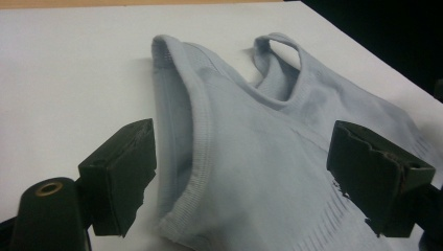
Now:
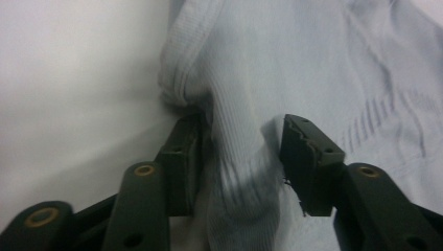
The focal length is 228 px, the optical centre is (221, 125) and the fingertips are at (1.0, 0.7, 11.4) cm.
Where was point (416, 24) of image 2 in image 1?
[362, 103]
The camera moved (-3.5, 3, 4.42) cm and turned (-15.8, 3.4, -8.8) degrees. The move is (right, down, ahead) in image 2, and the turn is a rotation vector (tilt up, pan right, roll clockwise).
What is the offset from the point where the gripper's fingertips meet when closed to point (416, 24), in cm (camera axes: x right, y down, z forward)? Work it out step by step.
Match in image 1: (362, 103)
Lens distortion: small
Corrected for the turn = (362, 103) rotated by (15.8, -3.4, 8.8) degrees = (357, 60)
Disparity in x = 357 - 416 = -59 px
Pixels from centre = 357 - 221 = 136 px
Depth = (focal length · move right - pixels from centre · move ahead) / disparity = (228 · (-3.5) - 136 · 4.42) / (-59) = (-798 - 601.12) / (-59) = -1399.12 / (-59) = 23.7 cm
Right of the camera ≈ 20.5 cm
Down from the camera ≈ -10.6 cm
Offset = (right, down, depth) - fingertips = (20.5, -10.6, 23.7) - (1.0, 0.7, 11.4) = (19.5, -11.3, 12.3) cm
Is that point where the fingertips would close? no
